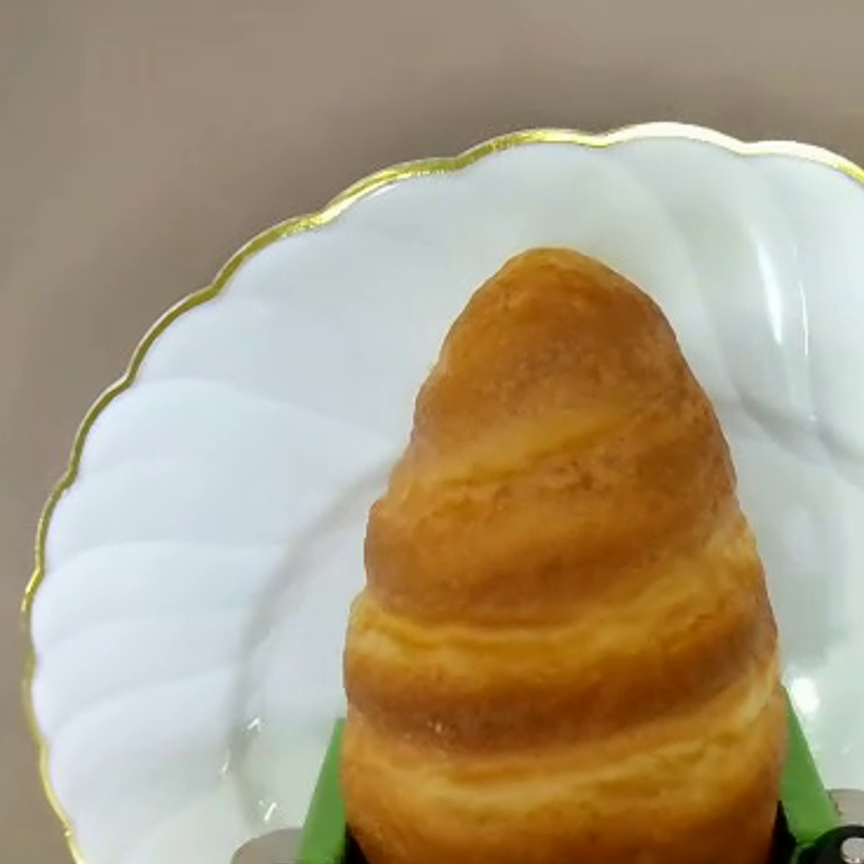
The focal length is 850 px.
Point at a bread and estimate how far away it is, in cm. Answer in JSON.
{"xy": [555, 644], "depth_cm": 9.5}
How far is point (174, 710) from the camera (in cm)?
14.0
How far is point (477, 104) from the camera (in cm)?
11.7
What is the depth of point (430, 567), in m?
0.099
